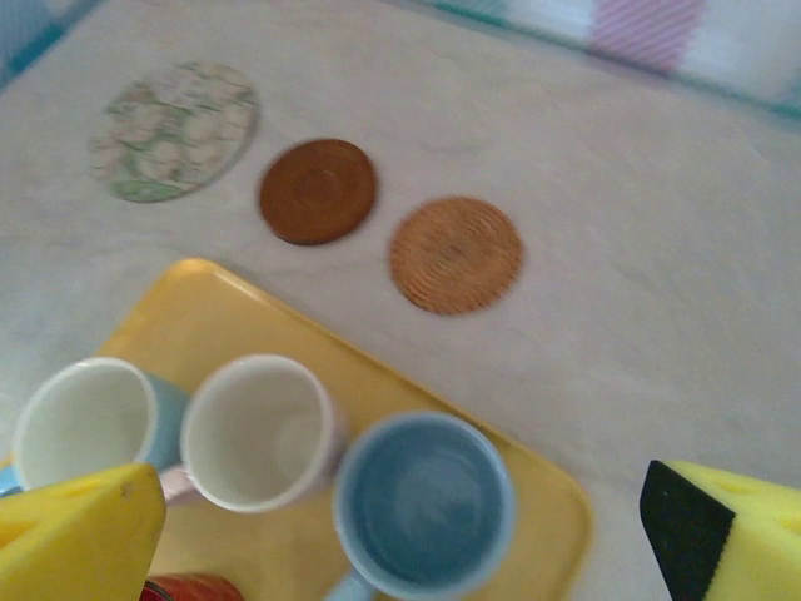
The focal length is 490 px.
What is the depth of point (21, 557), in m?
0.061
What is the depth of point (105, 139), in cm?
50.9
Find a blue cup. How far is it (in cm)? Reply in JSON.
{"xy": [423, 503], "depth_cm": 32.1}
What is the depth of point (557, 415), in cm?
33.9
